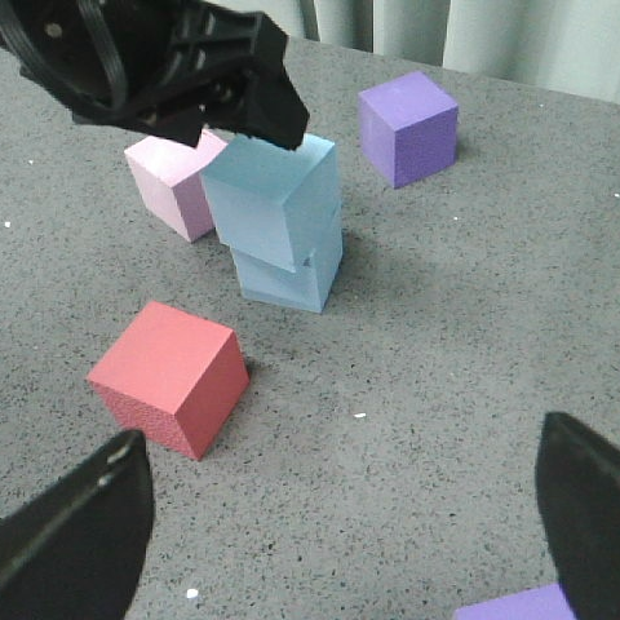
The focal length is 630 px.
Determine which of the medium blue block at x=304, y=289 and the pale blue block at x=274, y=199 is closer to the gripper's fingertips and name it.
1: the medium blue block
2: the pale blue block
2
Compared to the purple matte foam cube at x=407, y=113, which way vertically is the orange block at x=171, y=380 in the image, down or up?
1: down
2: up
1
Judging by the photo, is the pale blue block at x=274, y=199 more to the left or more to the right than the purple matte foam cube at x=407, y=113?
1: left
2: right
1
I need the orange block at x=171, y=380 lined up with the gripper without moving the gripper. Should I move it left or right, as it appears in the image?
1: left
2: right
2
